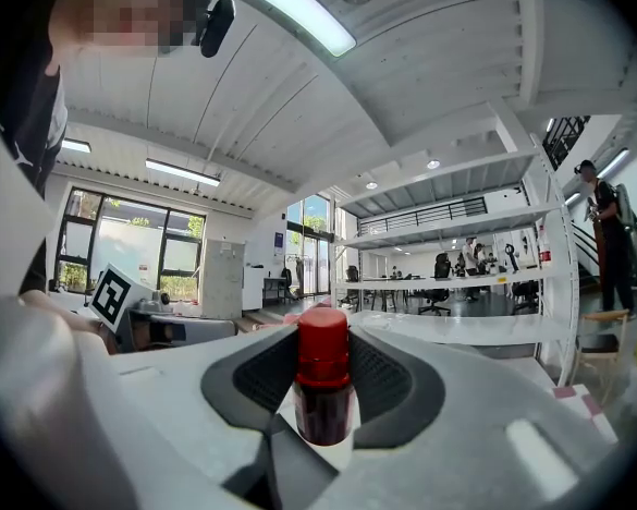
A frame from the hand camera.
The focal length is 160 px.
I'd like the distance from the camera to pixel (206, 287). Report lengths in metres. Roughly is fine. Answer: The depth is 3.10 m.
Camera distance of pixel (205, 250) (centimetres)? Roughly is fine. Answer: That's 315 cm.
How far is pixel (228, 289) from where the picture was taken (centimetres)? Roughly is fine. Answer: Close to 345 cm.
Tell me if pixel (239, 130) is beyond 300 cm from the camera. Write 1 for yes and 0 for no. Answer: 0
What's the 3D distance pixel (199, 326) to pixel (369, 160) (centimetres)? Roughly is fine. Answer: Around 251 cm.
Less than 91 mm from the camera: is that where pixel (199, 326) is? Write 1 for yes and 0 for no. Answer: 0
